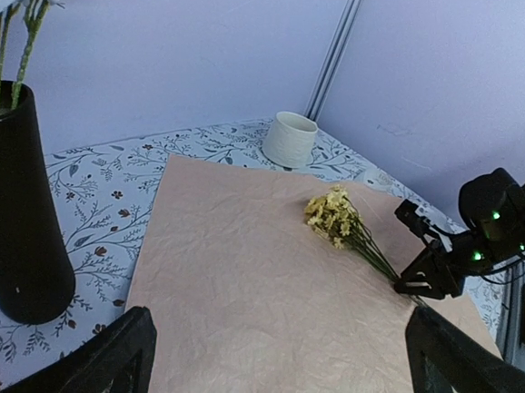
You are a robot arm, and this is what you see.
The horizontal offset in the image from the tool tip to the vase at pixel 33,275 is 20 centimetres to the left.
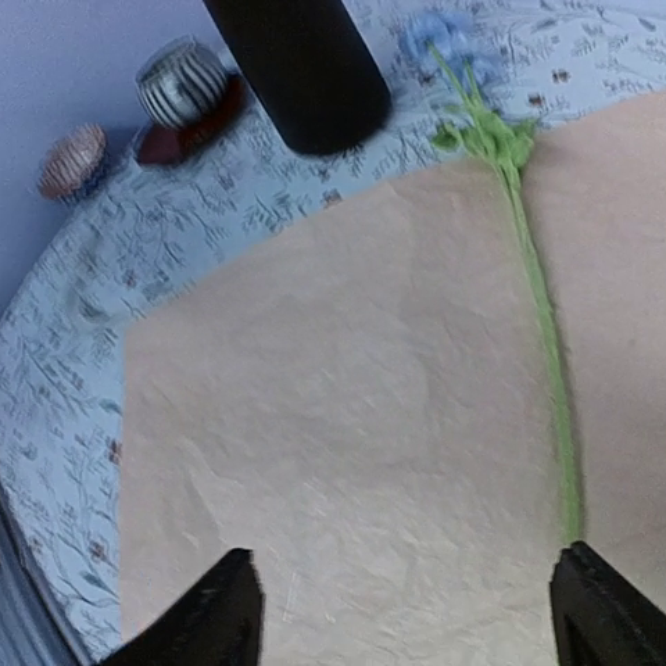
The horizontal offset in the image from the tool tip to the black vase at pixel 301,54 is 7 centimetres to the left.
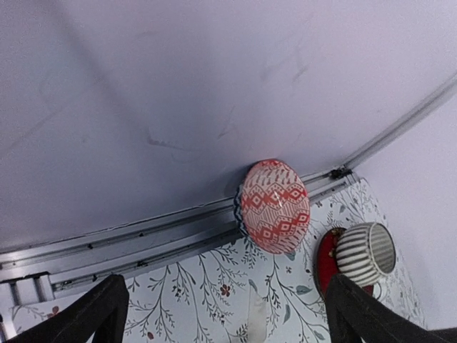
The horizontal offset in the image from the tool tip to the red patterned disc at pixel 275,201 is 7 centimetres to the right.
